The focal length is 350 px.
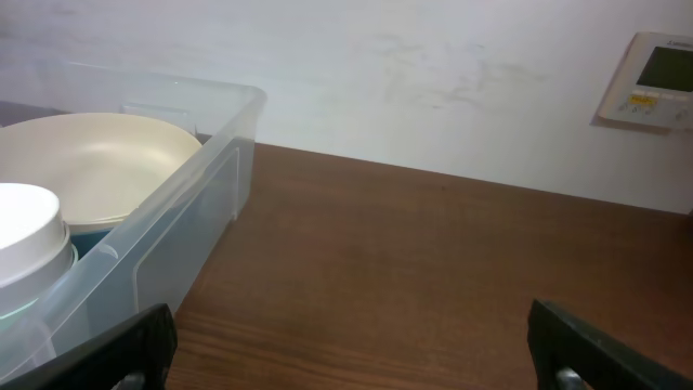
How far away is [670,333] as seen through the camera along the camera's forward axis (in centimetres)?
35.3

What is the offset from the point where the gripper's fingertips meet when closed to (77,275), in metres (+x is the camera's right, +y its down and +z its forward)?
(-0.108, -0.002, 0.047)

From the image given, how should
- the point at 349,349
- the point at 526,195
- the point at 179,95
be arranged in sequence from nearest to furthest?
the point at 349,349
the point at 179,95
the point at 526,195

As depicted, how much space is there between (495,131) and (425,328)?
1.340 feet

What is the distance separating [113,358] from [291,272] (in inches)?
11.38

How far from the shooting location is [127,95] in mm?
431

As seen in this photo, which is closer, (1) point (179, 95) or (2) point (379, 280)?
(2) point (379, 280)

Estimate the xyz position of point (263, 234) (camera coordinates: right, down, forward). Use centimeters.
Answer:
(-9.1, 4.7, 40.4)

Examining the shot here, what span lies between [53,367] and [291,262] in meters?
0.31

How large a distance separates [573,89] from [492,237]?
0.30m

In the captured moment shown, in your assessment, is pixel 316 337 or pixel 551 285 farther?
pixel 551 285

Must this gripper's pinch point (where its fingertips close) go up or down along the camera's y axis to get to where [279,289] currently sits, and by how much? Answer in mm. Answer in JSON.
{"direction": "down", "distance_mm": 56}

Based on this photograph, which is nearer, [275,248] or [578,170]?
[275,248]

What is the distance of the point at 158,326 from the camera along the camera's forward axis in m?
0.09

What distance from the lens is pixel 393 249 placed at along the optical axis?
411mm

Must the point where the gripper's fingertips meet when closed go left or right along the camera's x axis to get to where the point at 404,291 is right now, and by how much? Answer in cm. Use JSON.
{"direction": "right", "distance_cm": 6.1}

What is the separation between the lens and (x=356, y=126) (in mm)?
619

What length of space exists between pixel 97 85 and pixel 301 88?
0.955 feet

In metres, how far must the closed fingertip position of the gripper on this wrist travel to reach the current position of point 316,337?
0.22

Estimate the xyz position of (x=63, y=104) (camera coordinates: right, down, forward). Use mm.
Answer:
(-352, -112, 437)

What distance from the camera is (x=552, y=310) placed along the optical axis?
0.279 ft

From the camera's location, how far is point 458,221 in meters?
0.49

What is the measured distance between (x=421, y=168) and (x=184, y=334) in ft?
1.57

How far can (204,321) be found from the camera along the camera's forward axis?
29.2cm

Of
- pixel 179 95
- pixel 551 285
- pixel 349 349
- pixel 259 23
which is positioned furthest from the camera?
pixel 259 23

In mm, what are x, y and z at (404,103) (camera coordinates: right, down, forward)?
(103, -153, 595)

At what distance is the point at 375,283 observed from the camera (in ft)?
1.17
